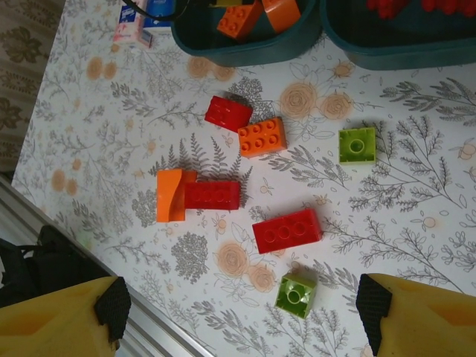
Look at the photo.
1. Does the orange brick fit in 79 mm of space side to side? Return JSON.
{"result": true}
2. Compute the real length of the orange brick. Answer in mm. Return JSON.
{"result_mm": 51}
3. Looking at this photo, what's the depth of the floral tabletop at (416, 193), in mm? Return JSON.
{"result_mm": 258}
